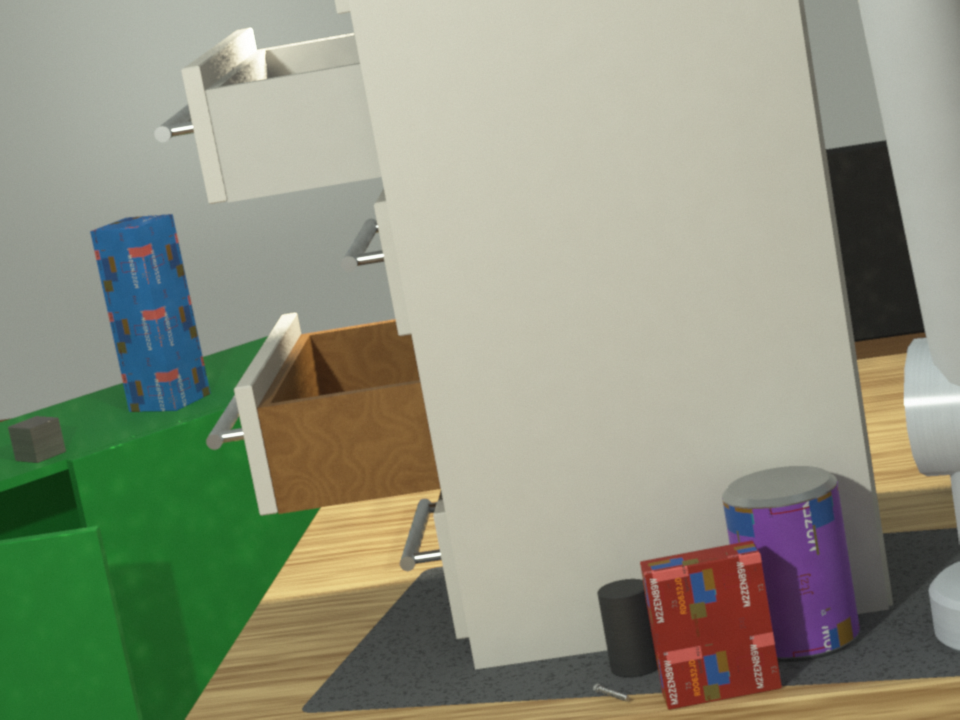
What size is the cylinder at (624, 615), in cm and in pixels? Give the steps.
Actual size ≈ 6.3 cm
Endpoints: (618, 580), (635, 676)
Size in the image = sqrt((635 - 618)^2 + (676 - 580)^2) = 97 px
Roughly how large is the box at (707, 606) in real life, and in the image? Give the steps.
Actual size ≈ 9.4 cm
Endpoints: (698, 550), (724, 699)
Size in the image = sqrt((724 - 698)^2 + (699 - 550)^2) = 151 px
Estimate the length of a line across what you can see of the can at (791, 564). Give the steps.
Actual size ≈ 12.5 cm
Endpoints: (776, 468), (806, 660)
Size in the image = sqrt((806 - 776)^2 + (660 - 468)^2) = 194 px
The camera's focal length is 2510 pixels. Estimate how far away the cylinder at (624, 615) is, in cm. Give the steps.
Distance = focal length * actual size / size in the image = 2510 * 6.3 / 97 = 163.0 cm
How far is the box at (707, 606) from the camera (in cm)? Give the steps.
Distance = focal length * actual size / size in the image = 2510 * 9.4 / 151 = 156.3 cm
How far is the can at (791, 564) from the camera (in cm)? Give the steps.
Distance = focal length * actual size / size in the image = 2510 * 12.5 / 194 = 161.7 cm
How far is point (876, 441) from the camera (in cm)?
203.9
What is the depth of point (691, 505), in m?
1.651
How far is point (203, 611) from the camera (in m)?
2.804
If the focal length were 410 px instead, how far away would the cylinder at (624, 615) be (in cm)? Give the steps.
Distance = focal length * actual size / size in the image = 410 * 6.3 / 97 = 26.6 cm
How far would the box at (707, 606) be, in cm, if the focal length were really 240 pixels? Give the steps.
Distance = focal length * actual size / size in the image = 240 * 9.4 / 151 = 14.9 cm
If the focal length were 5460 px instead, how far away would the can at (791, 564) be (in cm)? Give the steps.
Distance = focal length * actual size / size in the image = 5460 * 12.5 / 194 = 351.8 cm
